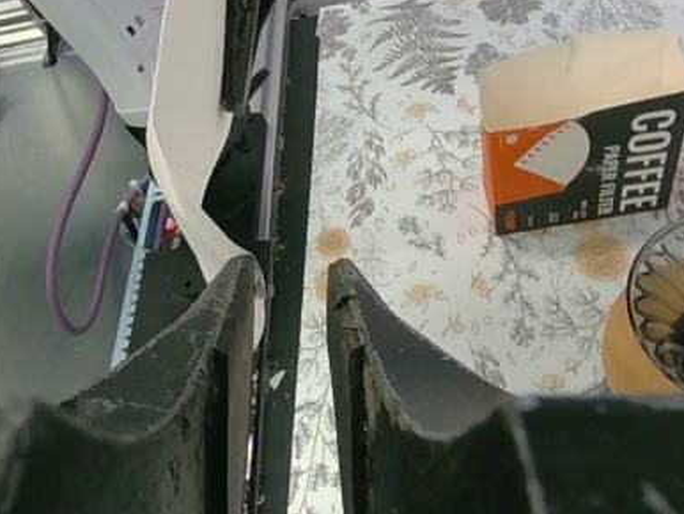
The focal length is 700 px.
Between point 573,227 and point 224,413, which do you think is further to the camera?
point 573,227

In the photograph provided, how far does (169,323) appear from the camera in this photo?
576mm

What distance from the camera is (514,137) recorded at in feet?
1.524

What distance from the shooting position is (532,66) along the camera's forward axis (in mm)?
478

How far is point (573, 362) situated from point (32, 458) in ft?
1.636

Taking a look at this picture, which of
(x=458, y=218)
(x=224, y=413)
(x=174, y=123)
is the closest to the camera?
(x=224, y=413)

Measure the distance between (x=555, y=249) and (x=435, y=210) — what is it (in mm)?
101

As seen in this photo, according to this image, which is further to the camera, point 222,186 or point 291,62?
point 291,62

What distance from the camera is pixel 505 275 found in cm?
54.5

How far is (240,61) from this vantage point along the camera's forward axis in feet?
0.582

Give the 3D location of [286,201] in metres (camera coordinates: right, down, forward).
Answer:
(-0.051, -0.051, 0.630)

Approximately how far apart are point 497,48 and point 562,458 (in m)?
0.684

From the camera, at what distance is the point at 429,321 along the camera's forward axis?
0.538m

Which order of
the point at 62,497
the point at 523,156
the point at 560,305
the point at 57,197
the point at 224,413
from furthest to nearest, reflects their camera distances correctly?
the point at 57,197 > the point at 560,305 > the point at 523,156 > the point at 224,413 > the point at 62,497

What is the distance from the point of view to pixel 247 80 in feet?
0.606

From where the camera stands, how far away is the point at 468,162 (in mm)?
608

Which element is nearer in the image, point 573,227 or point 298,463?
point 298,463

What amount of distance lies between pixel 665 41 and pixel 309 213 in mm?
306

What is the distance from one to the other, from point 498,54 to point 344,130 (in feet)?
0.550

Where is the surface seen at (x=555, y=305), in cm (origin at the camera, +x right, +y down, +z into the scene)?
(15.6, 3.5, 52.4)

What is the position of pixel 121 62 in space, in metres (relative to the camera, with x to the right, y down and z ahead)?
(-0.152, -0.133, 0.459)

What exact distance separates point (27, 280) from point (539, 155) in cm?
46.7

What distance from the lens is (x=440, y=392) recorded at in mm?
82
